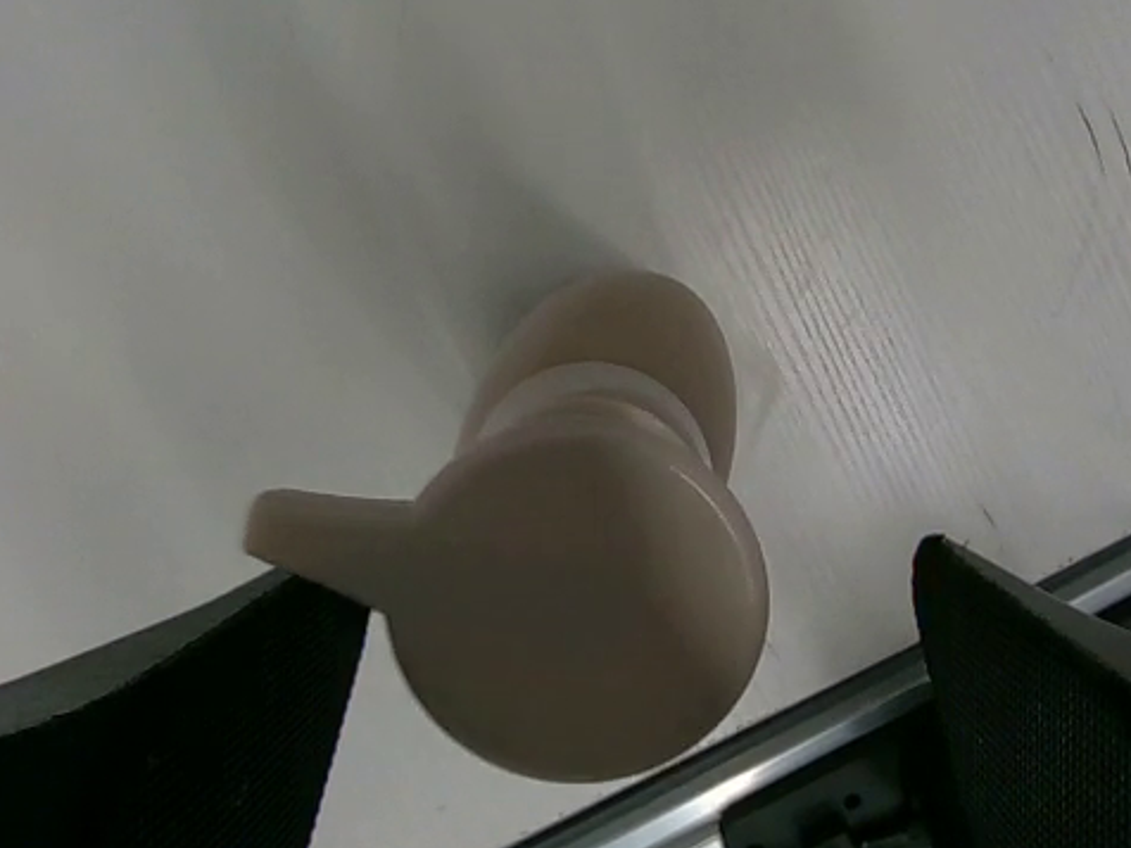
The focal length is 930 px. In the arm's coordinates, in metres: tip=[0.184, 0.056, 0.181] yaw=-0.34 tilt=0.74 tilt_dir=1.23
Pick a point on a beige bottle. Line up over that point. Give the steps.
Beige bottle: at (571, 642)
Where the gripper would land: (644, 553)
Gap right in the picture ≈ -0.008 m
Gap up in the picture ≈ -0.001 m
Picture right, in the arm's axes = (cos(yaw), sin(yaw)) = (cos(-0.34), sin(-0.34)) = (0.943, -0.333)
Picture up, in the arm's axes = (-sin(yaw), cos(yaw)) = (0.333, 0.943)
Move = gap right * picture right + gap up * picture up = -0.008 * (0.943, -0.333) + (-0.001) * (0.333, 0.943) = (-0.008, 0.002) m
New position = tip + move = (0.184, 0.056) + (-0.008, 0.002) = (0.176, 0.058) m
Distance to move = sqrt((-0.008)^2 + 0.002^2) = 0.008 m
Already lined up (within 0.02 m)? 0.008 < 0.02, so yes
